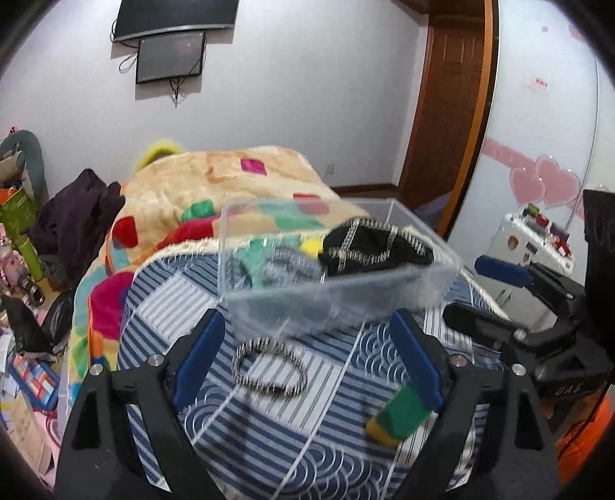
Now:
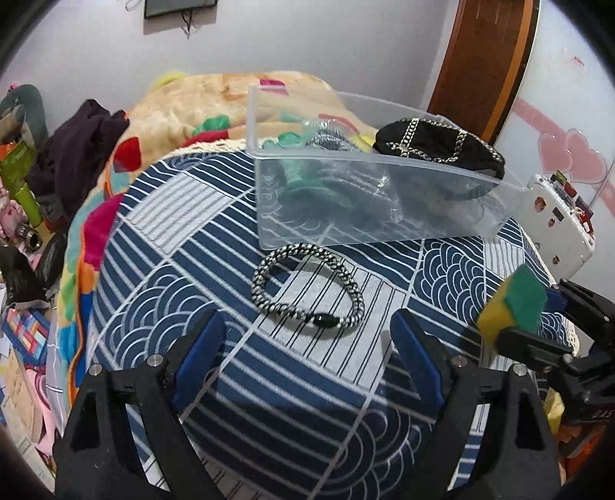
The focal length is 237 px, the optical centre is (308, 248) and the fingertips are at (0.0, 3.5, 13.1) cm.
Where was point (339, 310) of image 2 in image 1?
[290, 382]
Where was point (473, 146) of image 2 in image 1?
[401, 245]
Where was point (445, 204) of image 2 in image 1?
[383, 291]
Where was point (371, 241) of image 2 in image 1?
[319, 329]
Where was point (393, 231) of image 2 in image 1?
[337, 320]
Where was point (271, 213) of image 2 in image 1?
[243, 313]
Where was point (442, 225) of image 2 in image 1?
[387, 304]
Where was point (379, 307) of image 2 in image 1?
[320, 379]
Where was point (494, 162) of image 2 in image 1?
[419, 256]
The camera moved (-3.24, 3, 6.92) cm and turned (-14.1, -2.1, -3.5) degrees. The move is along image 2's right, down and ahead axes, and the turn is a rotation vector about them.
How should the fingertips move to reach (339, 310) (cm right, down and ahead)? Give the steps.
In image 1: (290, 382)
Lens distortion: too large to triangulate
Depth by eye ≈ 13.6 cm
Right of the camera = (x - centre x) × depth / focal length = (339 - 308) × 13.6 / 237 = 1.8 cm
Down from the camera = (y - centre y) × depth / focal length = (310 - 248) × 13.6 / 237 = 3.6 cm
From the fingertips = (right, down, depth) - fingertips = (1.8, 3.6, 13.6) - (0.0, 3.5, 13.1) = (1.8, 0.1, 0.5) cm
Between the fingers? yes
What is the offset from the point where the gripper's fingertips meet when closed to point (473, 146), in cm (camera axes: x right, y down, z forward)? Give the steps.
In image 1: (401, 245)
Lens distortion: too large to triangulate
Depth by eye ≈ 14.5 cm
Right of the camera ≈ 13.5 cm
Down from the camera ≈ -8.4 cm
From the fingertips = (right, down, depth) - fingertips = (13.5, -8.4, 14.5) - (0.0, 3.5, 13.1) = (13.5, -11.9, 1.4) cm
Between the fingers? no
